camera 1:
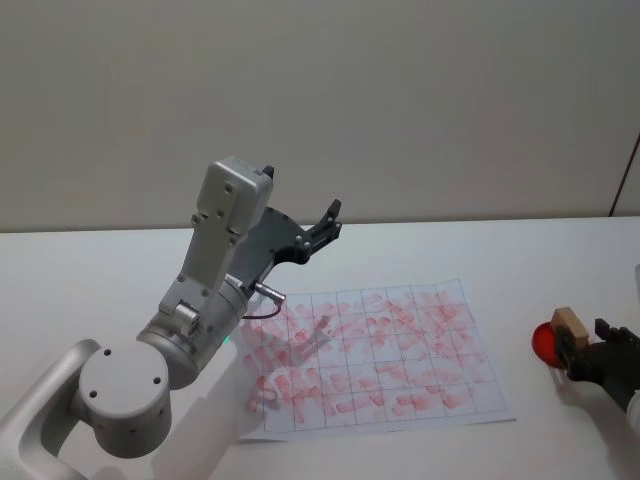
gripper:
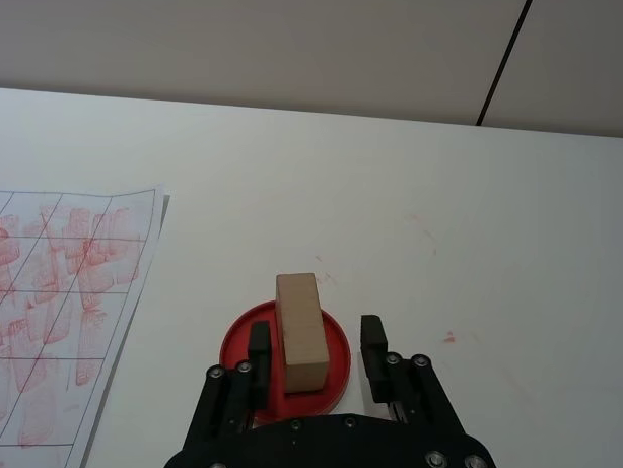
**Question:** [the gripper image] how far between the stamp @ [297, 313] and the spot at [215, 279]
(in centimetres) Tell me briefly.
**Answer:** Best guess: 7.7 cm.

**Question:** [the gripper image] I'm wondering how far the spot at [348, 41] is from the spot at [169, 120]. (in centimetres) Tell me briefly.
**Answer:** The distance is about 15.1 cm.

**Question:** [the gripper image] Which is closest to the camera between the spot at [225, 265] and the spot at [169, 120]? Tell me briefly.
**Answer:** Pretty sure it's the spot at [225, 265].

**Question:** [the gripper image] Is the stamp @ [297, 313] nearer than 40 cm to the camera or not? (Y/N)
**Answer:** Y

